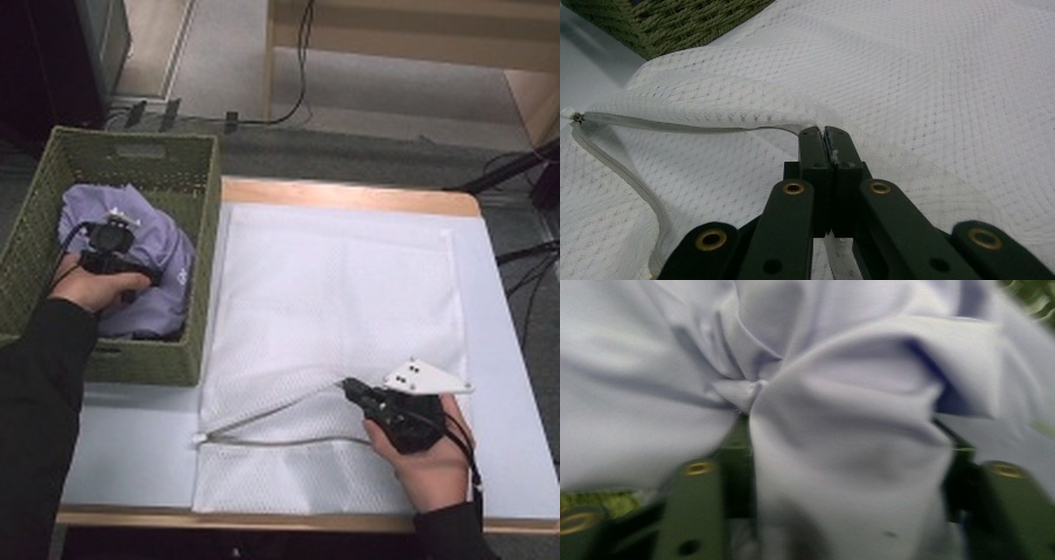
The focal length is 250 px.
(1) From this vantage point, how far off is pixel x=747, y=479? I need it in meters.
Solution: about 0.084 metres
